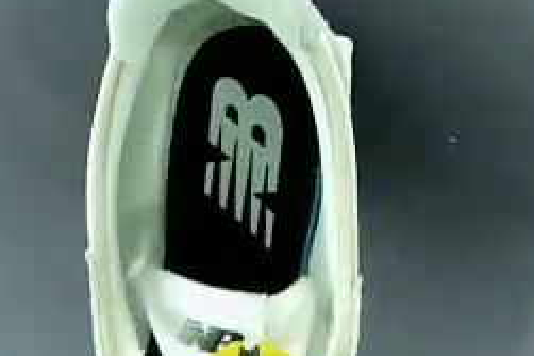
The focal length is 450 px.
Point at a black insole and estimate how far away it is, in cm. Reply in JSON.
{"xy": [243, 135], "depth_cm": 16.2}
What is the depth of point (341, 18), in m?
0.194
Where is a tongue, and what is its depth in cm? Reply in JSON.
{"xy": [196, 320], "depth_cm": 13.2}
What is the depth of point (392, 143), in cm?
20.0
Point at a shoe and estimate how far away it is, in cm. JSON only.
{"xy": [220, 171], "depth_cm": 16.3}
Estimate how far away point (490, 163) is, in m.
0.197
